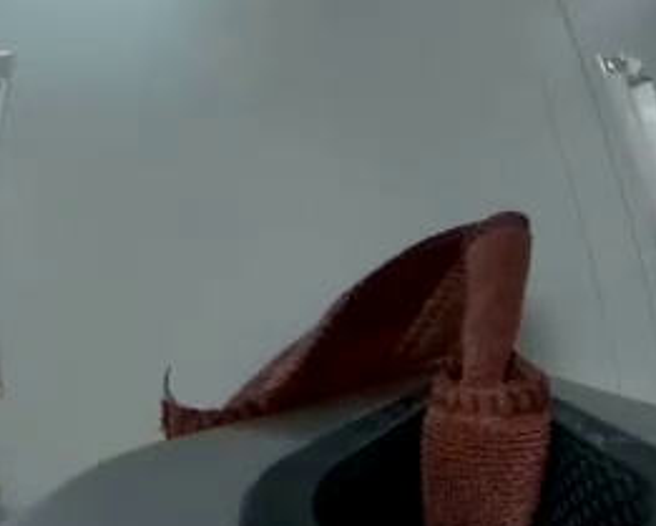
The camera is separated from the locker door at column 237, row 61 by 11.9 centimetres.
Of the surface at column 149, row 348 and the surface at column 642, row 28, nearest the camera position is the surface at column 149, row 348.
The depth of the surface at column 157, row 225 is 11.2 centimetres.
